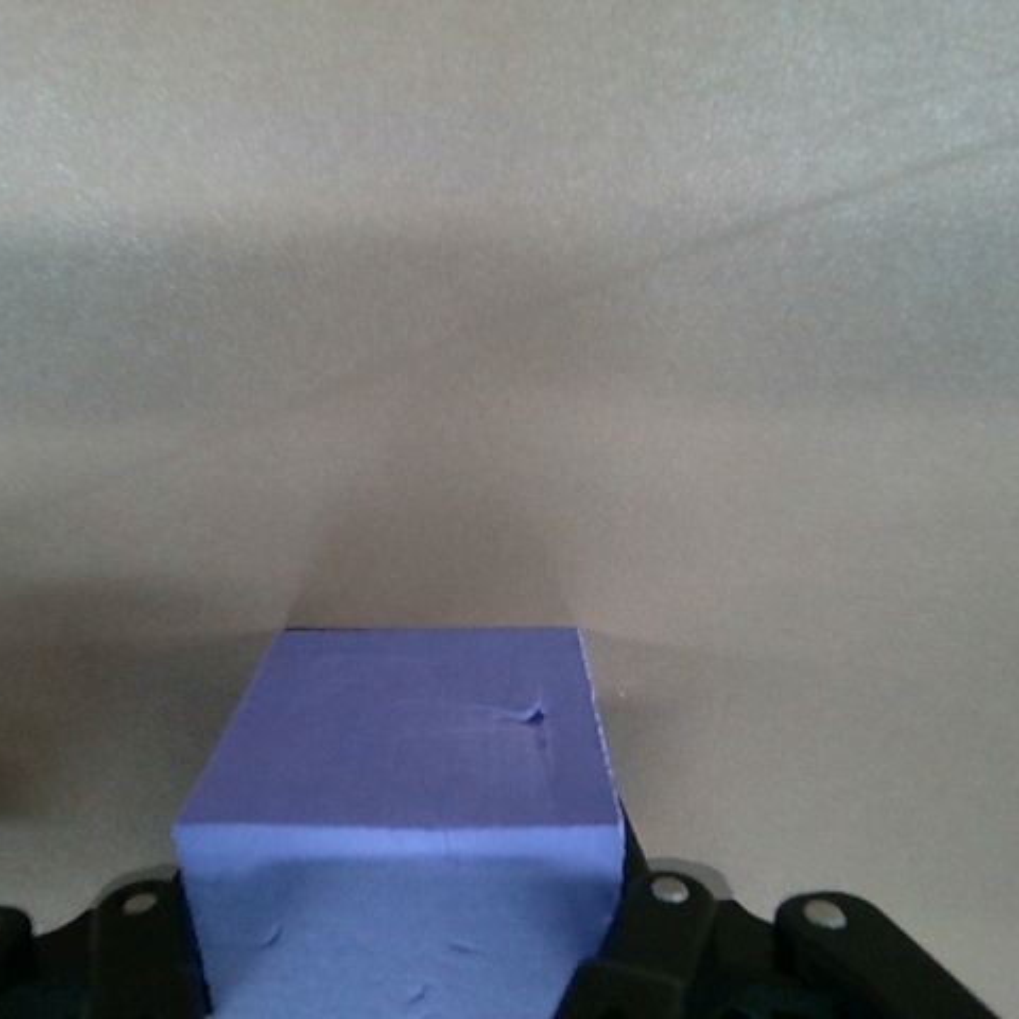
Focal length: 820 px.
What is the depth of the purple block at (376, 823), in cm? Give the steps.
Physical span: about 5.6 cm
Edges: (177, 823), (620, 823)
Span in the image = 620 - 177 = 443 px
Depth = focal length * physical span / span in the image = 820 * 5.6 / 443 = 10.4 cm
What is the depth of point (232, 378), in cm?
14.5
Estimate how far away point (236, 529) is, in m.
0.153
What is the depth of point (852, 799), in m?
0.169
